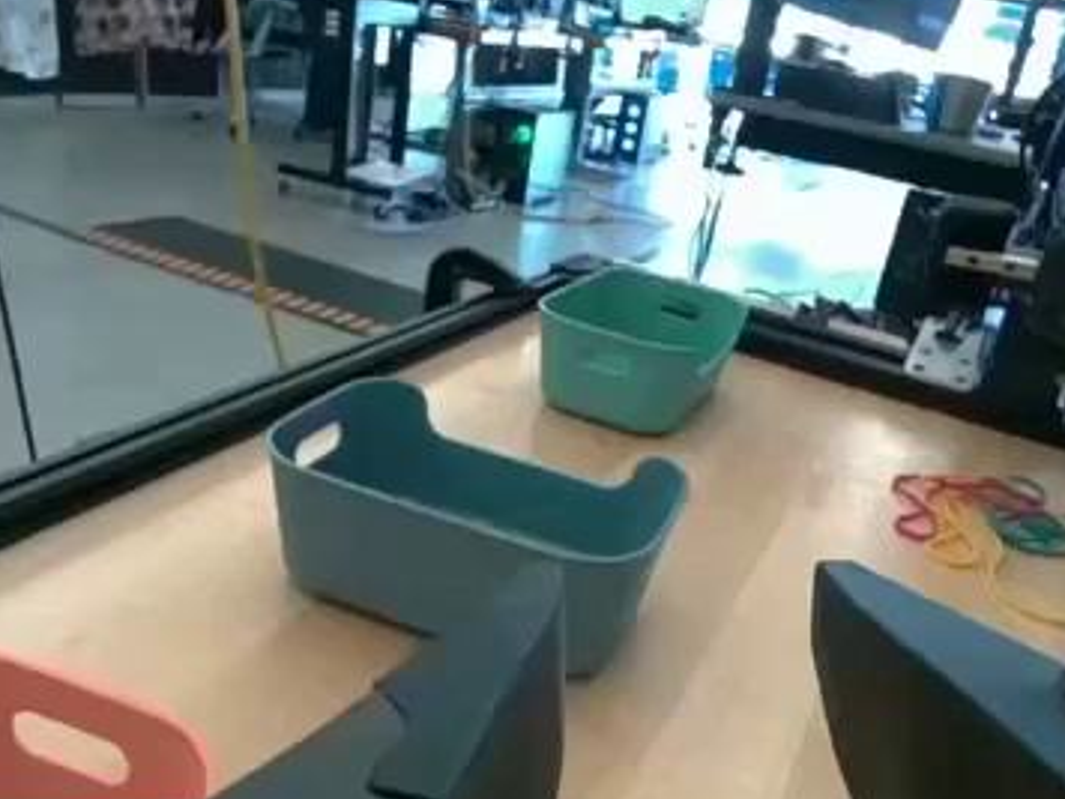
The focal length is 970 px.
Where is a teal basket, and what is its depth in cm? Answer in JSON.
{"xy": [632, 378], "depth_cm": 55.5}
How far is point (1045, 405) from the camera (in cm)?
68.2
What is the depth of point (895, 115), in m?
1.290
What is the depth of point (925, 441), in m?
0.643
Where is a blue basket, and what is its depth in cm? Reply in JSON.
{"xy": [420, 516], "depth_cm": 33.0}
